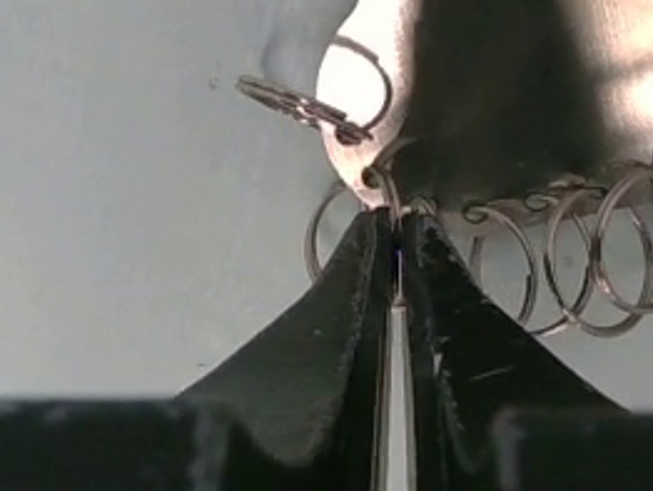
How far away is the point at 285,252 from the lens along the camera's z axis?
17.3 centimetres

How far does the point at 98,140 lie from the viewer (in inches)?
6.74

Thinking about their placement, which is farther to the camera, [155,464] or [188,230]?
[188,230]

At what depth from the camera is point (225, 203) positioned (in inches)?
6.74

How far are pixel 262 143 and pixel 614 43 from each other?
60mm

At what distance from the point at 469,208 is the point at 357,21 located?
35 millimetres

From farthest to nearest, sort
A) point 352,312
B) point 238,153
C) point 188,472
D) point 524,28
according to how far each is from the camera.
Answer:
point 238,153 → point 524,28 → point 352,312 → point 188,472

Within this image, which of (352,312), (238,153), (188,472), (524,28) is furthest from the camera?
(238,153)

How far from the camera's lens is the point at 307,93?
157mm

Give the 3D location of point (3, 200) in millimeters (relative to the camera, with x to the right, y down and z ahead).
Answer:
(-58, -9, 182)

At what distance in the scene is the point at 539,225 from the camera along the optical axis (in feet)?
0.519

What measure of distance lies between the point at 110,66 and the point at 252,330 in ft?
0.177

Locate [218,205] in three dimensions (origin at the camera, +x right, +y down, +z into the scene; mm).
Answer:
(-19, -7, 172)

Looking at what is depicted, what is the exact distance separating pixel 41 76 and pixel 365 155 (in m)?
0.057

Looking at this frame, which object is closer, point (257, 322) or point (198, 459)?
point (198, 459)

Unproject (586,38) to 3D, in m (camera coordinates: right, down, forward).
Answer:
(0.039, -0.031, 0.141)

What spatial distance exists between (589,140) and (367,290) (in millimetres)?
58

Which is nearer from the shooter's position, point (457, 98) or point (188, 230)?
point (457, 98)

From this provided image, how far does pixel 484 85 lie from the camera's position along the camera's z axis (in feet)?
0.488

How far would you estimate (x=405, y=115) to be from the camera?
154 millimetres

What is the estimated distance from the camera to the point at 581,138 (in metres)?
0.149

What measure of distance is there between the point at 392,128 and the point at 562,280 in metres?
0.039

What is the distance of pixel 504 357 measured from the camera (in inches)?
3.54
